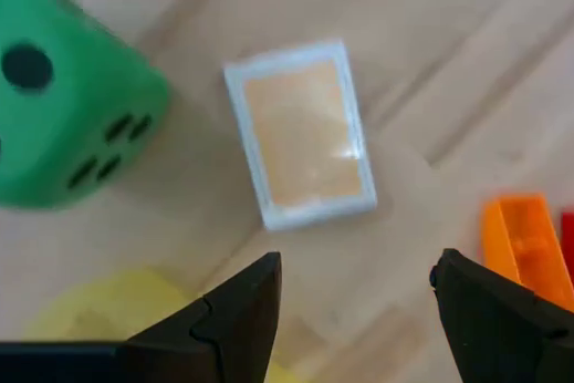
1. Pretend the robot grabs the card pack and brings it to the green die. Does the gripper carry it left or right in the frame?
left
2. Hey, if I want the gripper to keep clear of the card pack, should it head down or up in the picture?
down
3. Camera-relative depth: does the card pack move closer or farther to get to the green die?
closer
